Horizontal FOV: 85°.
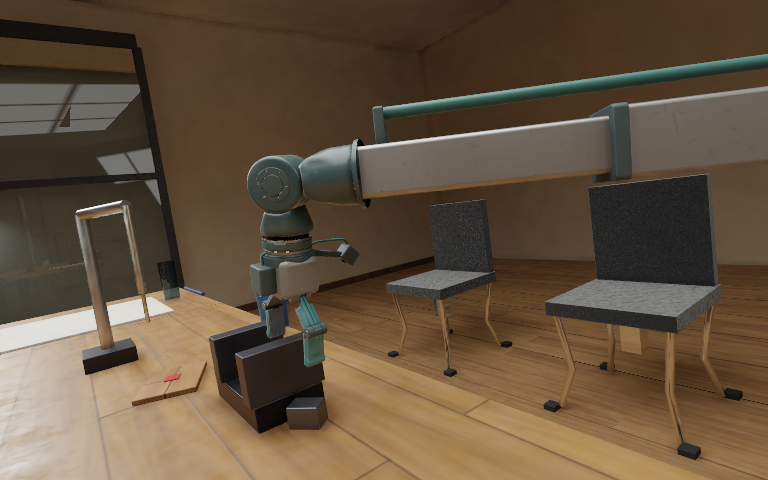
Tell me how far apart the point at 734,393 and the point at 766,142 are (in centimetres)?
188.8

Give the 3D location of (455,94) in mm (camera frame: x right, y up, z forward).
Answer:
(1051, 2139, 6190)

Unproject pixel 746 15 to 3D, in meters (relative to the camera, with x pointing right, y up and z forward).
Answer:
(3.076, 1.905, 3.573)

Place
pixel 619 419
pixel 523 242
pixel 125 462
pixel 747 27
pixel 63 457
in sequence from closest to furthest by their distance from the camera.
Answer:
pixel 125 462 → pixel 63 457 → pixel 619 419 → pixel 747 27 → pixel 523 242

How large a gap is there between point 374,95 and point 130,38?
3.06 metres

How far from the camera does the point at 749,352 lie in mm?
2158

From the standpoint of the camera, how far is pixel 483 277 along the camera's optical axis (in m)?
2.59

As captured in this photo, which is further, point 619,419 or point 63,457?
point 619,419

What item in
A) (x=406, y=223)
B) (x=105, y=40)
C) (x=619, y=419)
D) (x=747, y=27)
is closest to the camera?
(x=619, y=419)

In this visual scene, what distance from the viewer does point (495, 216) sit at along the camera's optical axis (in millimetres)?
5979

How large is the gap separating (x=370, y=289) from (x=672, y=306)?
3782mm

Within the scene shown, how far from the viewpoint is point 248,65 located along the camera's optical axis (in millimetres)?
4971

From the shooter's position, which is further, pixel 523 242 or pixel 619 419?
pixel 523 242

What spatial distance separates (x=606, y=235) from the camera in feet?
6.66

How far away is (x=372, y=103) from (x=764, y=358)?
5140 millimetres

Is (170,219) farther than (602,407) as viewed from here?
Yes

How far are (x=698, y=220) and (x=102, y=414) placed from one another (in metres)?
2.07

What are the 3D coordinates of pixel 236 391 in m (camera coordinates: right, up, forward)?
(-0.213, -0.218, 0.607)

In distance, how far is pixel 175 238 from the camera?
4300mm

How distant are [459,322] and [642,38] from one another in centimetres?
343.3

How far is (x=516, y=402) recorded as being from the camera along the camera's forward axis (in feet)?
6.51

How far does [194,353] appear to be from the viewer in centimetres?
94.2

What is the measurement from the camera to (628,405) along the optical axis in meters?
1.83
